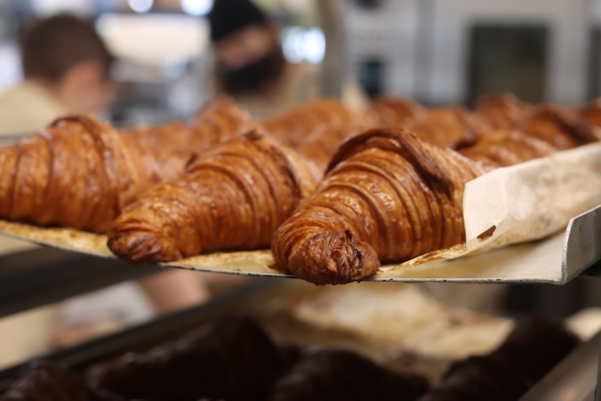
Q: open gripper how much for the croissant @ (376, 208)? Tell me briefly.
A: About 67mm.
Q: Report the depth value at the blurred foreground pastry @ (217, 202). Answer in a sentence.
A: It's about 584mm away.
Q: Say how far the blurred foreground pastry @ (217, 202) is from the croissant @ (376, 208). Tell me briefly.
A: Best guess: 87mm.
